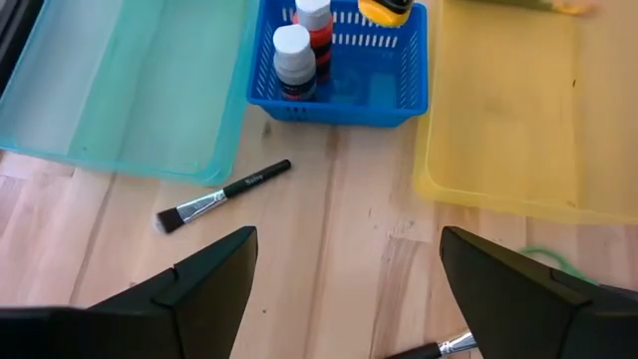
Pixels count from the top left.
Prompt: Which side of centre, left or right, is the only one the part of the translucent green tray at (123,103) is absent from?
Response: right

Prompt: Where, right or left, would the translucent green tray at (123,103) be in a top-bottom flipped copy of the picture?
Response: left

